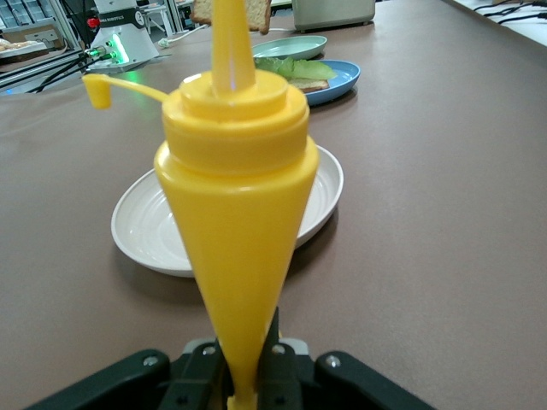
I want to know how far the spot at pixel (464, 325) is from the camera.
Approximately 18.1 centimeters.
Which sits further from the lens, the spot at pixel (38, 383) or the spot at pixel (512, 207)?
The spot at pixel (512, 207).
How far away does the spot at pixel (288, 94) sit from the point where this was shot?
Approximately 8.1 centimeters.
